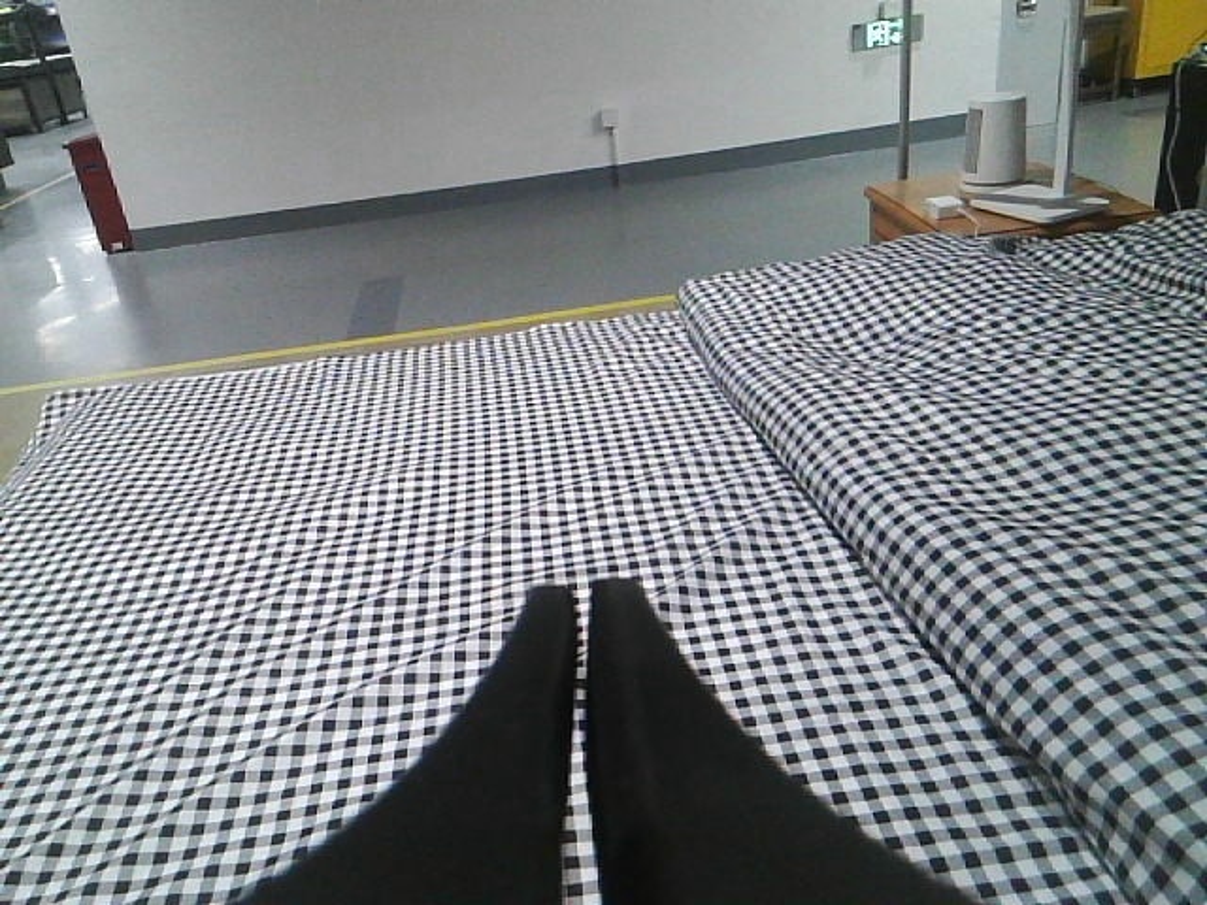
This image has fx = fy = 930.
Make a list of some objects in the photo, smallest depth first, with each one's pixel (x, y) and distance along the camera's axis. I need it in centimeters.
1. white cylindrical speaker: [996, 121]; 189.9 cm
2. wooden side table: [896, 208]; 198.8 cm

